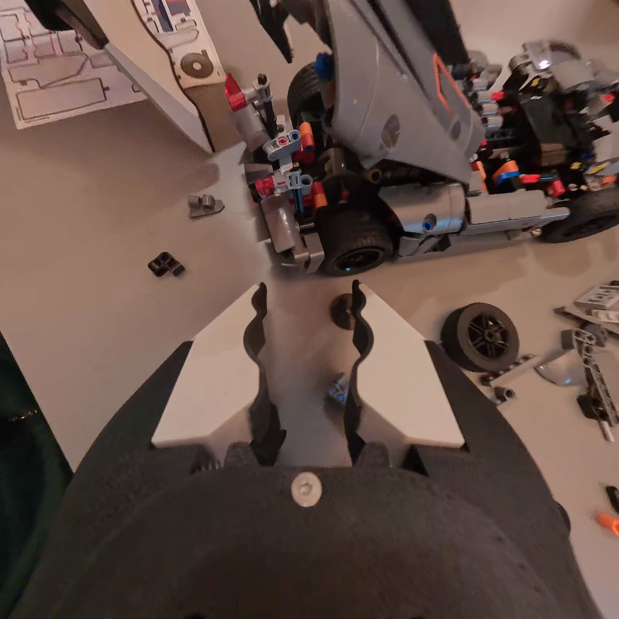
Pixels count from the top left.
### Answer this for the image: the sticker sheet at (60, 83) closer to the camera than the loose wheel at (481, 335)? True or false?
False.

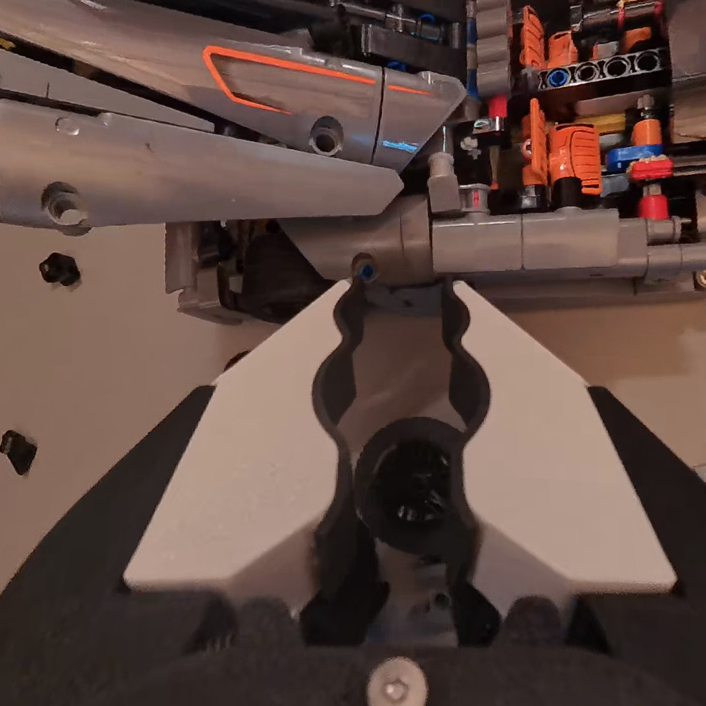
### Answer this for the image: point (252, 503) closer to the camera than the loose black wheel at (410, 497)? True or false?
True.

